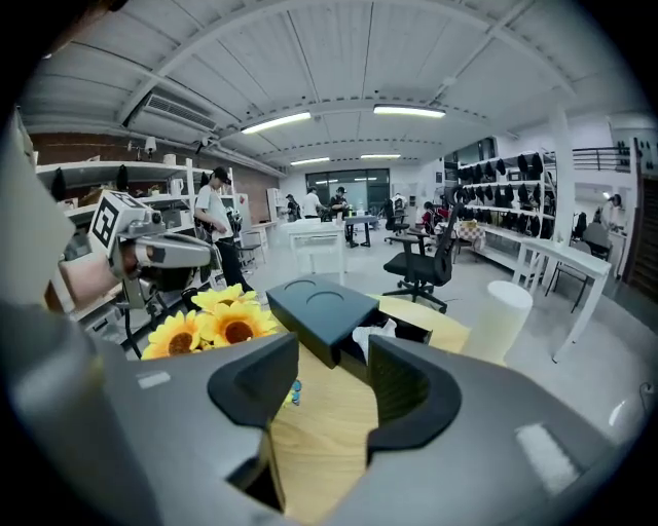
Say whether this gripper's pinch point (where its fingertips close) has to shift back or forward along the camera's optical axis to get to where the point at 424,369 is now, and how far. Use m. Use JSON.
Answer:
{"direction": "back", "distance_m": 0.043}

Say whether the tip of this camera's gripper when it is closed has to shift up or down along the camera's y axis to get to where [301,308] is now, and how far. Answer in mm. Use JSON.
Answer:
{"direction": "down", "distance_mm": 49}

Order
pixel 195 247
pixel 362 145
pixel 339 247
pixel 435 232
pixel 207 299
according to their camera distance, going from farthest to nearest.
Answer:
pixel 362 145, pixel 435 232, pixel 339 247, pixel 207 299, pixel 195 247

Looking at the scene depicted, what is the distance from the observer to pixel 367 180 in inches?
193.67

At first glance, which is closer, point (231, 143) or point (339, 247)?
point (339, 247)

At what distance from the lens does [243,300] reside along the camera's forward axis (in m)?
0.213

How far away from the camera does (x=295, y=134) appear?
3.009 metres

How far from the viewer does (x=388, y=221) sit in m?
3.716

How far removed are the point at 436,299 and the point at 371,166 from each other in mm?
4958

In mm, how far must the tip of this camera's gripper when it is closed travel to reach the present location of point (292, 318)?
205

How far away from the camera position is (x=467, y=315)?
1147 millimetres

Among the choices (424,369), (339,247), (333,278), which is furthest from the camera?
(333,278)

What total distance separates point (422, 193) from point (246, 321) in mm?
6366

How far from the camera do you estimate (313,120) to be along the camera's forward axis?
2.532 meters

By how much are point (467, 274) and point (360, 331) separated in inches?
98.17

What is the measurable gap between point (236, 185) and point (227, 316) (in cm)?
450.4

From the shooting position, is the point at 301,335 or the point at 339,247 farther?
the point at 339,247

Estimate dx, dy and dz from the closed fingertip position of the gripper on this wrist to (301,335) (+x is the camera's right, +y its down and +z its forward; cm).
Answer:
(-5.2, 9.6, 17.1)

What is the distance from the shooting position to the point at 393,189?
507.0 centimetres

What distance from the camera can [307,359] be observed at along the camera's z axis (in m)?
0.258

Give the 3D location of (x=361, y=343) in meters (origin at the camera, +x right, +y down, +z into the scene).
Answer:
(0.053, 0.155, 0.258)

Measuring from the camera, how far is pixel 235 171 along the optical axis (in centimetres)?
338.2

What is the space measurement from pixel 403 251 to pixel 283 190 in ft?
14.935

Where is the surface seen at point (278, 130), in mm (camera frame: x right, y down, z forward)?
(-1189, -2798, 2750)

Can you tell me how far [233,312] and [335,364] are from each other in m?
0.184

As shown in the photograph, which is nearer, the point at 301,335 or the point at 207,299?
the point at 207,299

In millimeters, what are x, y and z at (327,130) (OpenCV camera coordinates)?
(-112, -2935, 2995)
